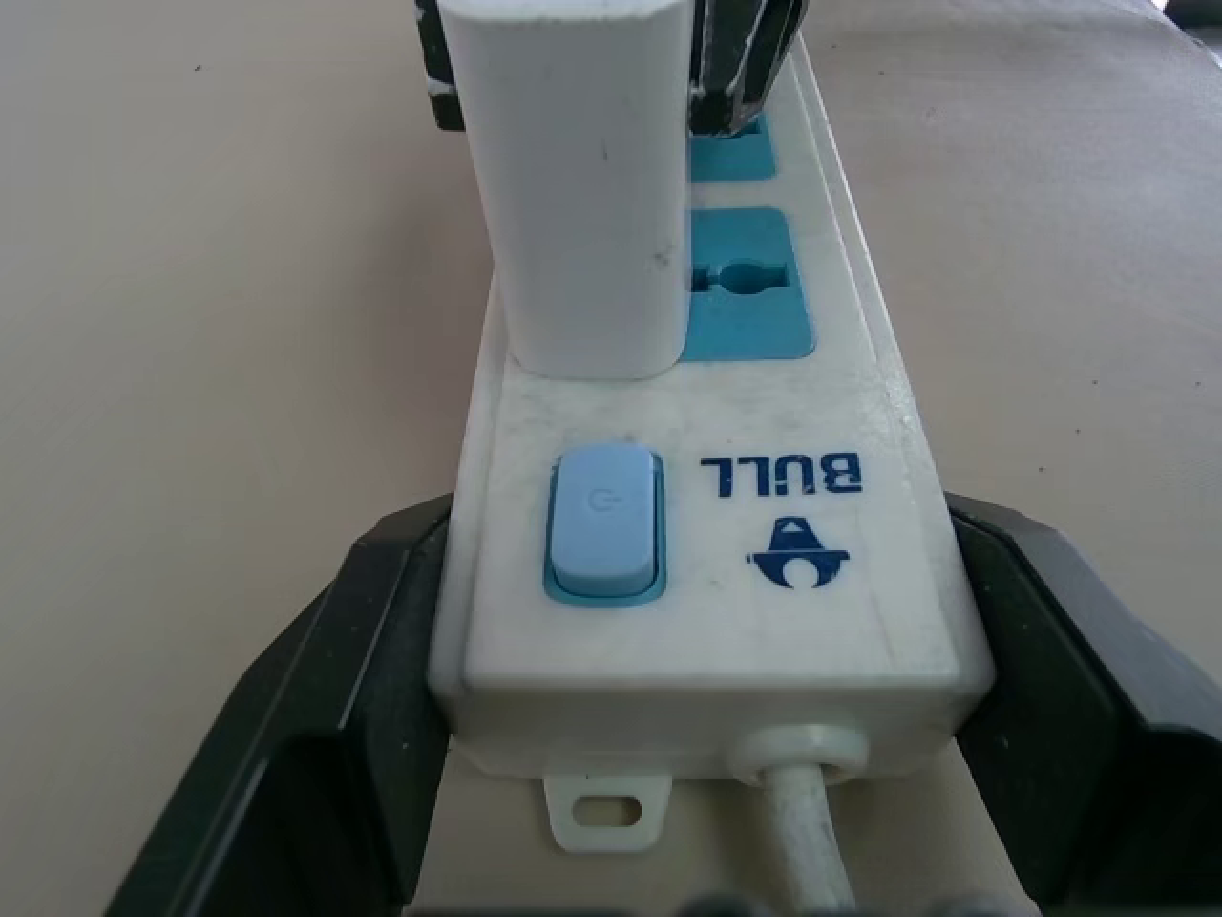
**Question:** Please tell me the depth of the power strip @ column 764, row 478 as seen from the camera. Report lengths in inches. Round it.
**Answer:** Roughly 3 in

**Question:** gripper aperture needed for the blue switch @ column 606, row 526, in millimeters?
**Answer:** Roughly 11 mm

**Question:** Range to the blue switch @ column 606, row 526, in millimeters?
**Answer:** Roughly 82 mm

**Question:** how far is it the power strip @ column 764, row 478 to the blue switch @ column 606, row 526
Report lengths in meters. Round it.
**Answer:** Roughly 0.02 m

